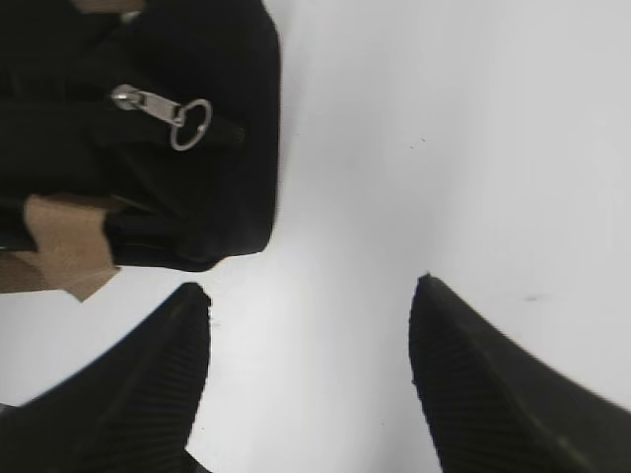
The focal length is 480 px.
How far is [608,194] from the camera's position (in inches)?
13.97

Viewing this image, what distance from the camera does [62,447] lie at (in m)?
0.058

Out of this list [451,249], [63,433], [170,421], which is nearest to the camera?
[63,433]

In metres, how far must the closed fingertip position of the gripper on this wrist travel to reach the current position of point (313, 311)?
0.251

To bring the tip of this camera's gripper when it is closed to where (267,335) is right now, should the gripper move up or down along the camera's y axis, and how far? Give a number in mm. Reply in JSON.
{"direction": "down", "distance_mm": 64}

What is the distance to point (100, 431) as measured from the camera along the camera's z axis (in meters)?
0.062

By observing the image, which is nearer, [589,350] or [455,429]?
[455,429]

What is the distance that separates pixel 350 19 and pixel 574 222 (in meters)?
0.219

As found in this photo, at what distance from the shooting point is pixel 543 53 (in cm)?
34.1

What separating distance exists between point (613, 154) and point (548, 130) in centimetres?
5.1

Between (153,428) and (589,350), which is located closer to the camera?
(153,428)

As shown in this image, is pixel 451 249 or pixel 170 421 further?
pixel 451 249

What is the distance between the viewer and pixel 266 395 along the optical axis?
37.7 cm

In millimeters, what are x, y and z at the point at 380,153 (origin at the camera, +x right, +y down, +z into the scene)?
(45, -47, 350)

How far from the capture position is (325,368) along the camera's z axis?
0.374 meters

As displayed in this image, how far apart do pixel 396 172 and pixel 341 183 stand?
41 mm

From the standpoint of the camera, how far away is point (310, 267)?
36.3cm

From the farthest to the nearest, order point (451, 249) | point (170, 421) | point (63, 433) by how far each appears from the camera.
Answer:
1. point (451, 249)
2. point (170, 421)
3. point (63, 433)

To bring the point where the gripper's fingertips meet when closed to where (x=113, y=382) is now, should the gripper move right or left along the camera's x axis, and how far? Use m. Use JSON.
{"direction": "left", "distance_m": 0.030}

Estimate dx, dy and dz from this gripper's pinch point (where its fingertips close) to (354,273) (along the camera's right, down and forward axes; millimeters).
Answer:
(29, 16, 242)

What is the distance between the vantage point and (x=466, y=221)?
358 mm

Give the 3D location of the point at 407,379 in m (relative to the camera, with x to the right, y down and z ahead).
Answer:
(0.070, 0.125, 0.376)

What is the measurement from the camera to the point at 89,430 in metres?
0.063

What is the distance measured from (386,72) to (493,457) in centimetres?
30.3

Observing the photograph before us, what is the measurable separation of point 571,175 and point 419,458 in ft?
0.806

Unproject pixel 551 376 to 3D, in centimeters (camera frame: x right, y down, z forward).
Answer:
(3.8, 2.6, 7.9)

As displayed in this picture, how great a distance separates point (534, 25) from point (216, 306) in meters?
0.305
